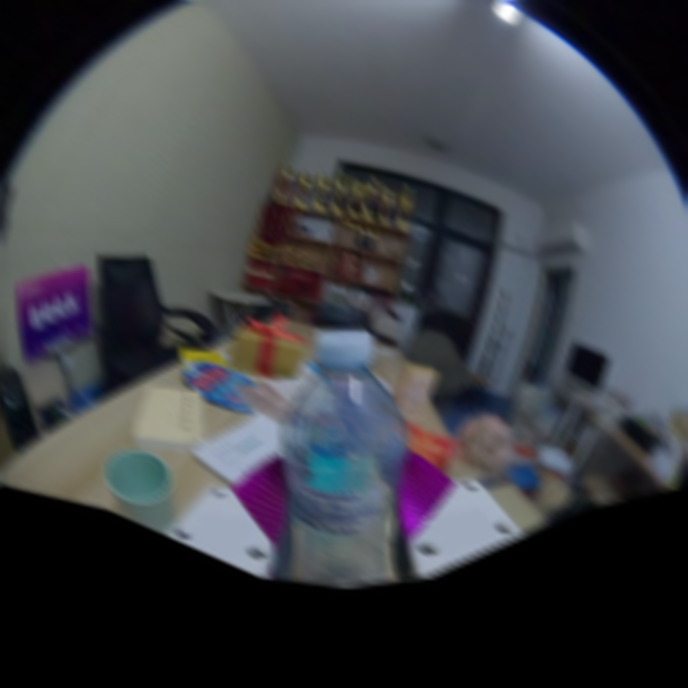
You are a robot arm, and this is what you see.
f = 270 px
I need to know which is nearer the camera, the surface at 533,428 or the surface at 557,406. The surface at 533,428.
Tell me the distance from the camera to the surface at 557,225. 2.50 m.
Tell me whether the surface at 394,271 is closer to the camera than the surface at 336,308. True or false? False.
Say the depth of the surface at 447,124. 1.94 m.
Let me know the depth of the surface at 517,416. 1.92 m.
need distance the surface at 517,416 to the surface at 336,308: 1.88 m.
